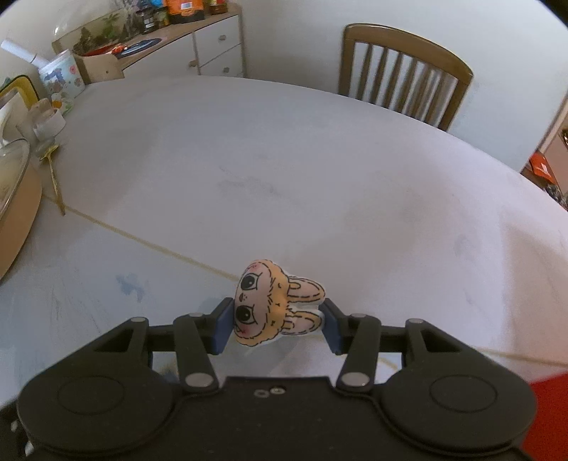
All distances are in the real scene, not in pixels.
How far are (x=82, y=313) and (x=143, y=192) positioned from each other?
0.441ft

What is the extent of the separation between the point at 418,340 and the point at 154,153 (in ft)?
1.013

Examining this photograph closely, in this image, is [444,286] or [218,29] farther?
[218,29]

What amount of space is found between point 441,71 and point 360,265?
2.817 feet

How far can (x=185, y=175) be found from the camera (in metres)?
0.252

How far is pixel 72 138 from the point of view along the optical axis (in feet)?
1.028

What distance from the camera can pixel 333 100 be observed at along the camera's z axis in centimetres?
32.7

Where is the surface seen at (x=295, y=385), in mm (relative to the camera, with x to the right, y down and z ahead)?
(4, 34, 55)

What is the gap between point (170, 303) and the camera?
18.5 cm

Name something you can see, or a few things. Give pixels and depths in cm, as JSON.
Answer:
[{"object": "bench", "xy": [284, 170], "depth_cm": 25.4}, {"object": "soft cloth bunny charm", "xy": [270, 305], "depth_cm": 12.6}, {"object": "wooden chair", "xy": [408, 49], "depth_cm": 61.2}]

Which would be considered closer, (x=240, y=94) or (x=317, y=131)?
(x=317, y=131)

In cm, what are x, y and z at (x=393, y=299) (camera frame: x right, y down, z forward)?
(8.8, 4.4, 18.6)

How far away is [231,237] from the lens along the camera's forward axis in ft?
0.704

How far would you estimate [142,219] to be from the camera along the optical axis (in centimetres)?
22.5

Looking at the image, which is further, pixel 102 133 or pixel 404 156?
pixel 102 133

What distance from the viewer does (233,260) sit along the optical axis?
8.02 inches

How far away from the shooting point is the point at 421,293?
7.38 inches

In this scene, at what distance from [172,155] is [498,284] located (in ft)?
1.210
